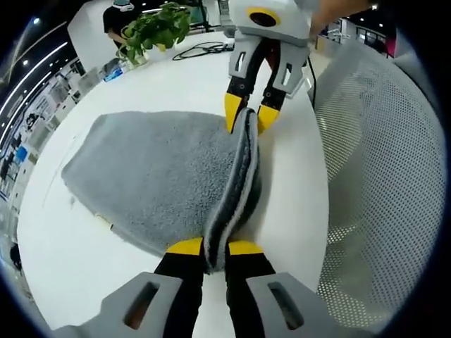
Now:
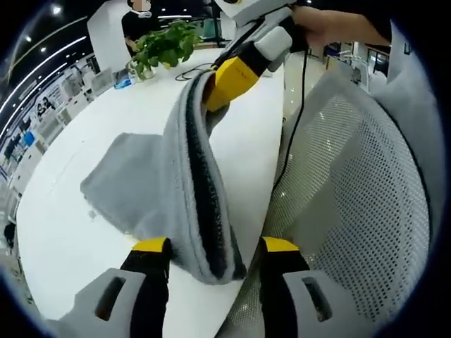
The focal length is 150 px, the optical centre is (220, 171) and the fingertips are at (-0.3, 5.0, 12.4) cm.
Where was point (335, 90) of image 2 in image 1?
[359, 56]
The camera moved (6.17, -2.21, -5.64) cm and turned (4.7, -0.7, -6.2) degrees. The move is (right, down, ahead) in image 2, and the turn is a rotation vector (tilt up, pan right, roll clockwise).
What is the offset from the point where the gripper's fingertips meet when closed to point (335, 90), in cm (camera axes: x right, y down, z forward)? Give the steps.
In image 1: (359, 56)
Lens distortion: too large to triangulate
Estimated depth ≈ 16.0 cm
Right of the camera ≈ 18.4 cm
Down from the camera ≈ -13.0 cm
Offset = (right, down, depth) - fingertips = (18.4, -13.0, 16.0) - (-0.3, 5.0, 12.4) = (18.7, -18.0, 3.6) cm
Between the fingers? no
